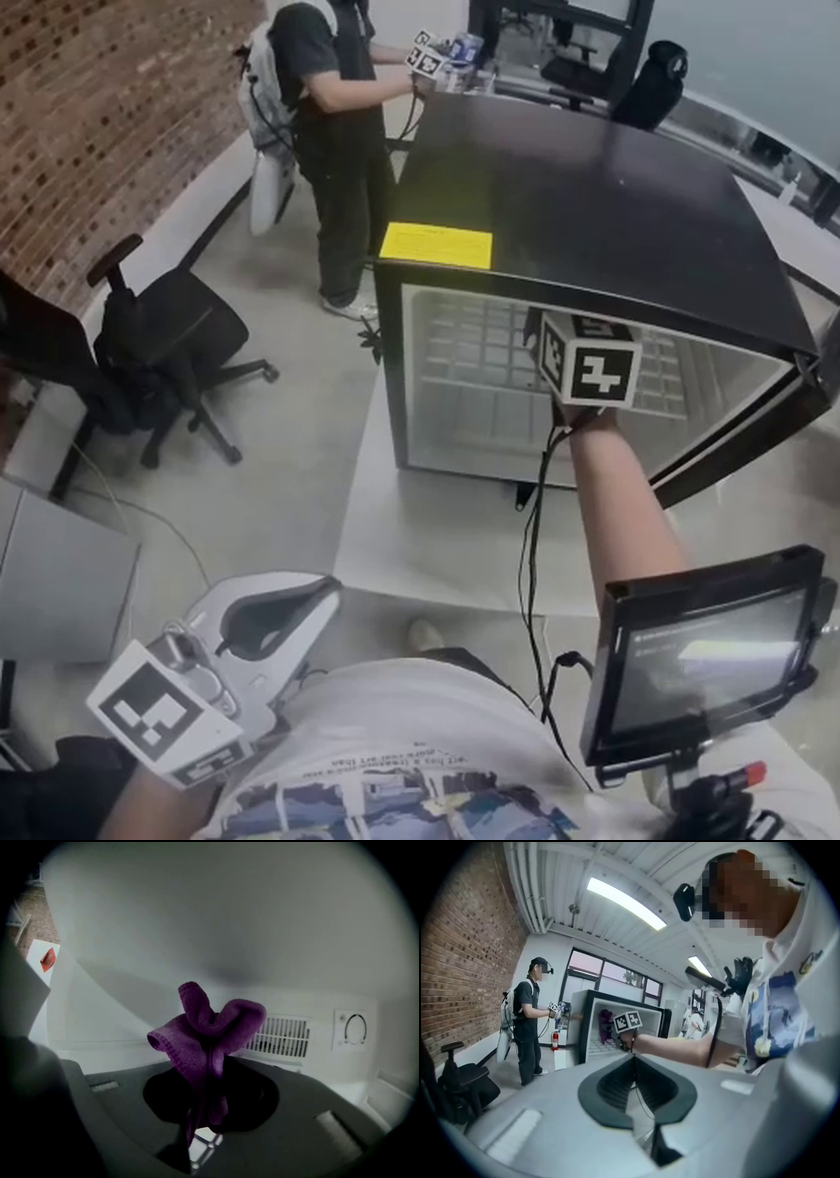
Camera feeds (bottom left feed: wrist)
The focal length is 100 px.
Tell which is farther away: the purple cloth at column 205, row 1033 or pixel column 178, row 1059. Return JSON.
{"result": "purple cloth at column 205, row 1033"}
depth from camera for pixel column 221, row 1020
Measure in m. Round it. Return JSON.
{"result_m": 0.09}
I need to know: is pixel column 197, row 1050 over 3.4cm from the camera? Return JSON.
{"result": true}
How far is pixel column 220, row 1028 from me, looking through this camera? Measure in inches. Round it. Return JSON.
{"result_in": 4}
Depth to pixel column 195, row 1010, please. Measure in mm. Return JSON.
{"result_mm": 88}
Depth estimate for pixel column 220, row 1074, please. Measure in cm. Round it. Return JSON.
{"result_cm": 8}
